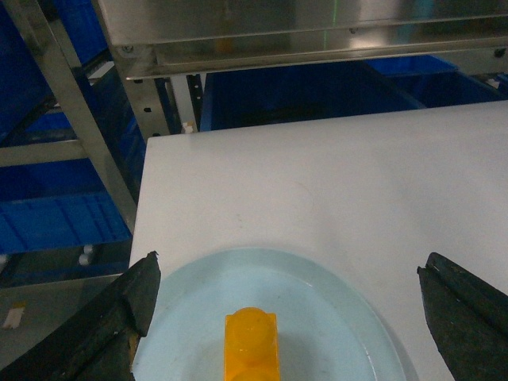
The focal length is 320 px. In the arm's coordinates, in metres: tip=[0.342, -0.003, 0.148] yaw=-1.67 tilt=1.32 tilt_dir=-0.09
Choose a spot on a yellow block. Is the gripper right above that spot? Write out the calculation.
Yellow block: at (249, 345)
Where the gripper would land: (286, 369)
Gap right in the image ≈ -0.019 m
Gap up in the image ≈ 0.008 m
Image right, in the arm's axes = (cos(yaw), sin(yaw)) = (cos(-1.67), sin(-1.67)) = (-0.099, -0.995)
Image up, in the arm's axes = (-sin(yaw), cos(yaw)) = (0.995, -0.099)
Move = gap right × image right + gap up × image up = -0.019 × (-0.099, -0.995) + 0.008 × (0.995, -0.099) = (0.010, 0.018) m
New position = tip + move = (0.342, -0.003) + (0.010, 0.018) = (0.352, 0.015) m
Distance to move = √(0.010² + 0.018²) = 0.021 m
Lined up (within 0.02 m)? 0.021 ≥ 0.02, so no
